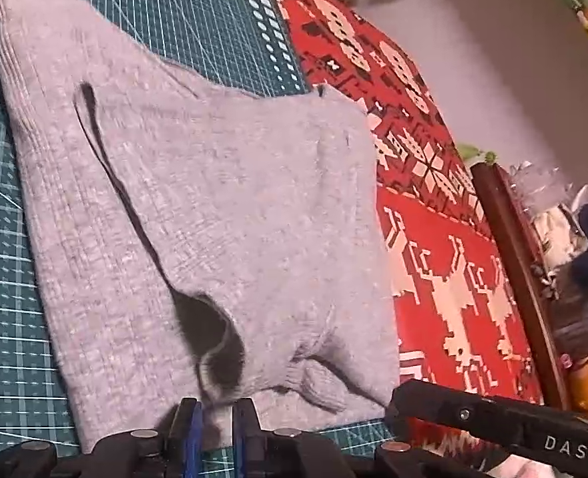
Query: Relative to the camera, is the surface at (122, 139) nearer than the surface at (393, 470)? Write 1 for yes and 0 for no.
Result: 0
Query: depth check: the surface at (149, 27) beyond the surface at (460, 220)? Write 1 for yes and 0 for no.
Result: 0
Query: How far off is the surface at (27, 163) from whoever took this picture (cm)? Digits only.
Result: 16.1
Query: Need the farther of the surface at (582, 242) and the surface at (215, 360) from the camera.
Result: surface at (582, 242)
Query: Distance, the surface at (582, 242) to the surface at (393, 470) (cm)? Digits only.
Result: 88.2
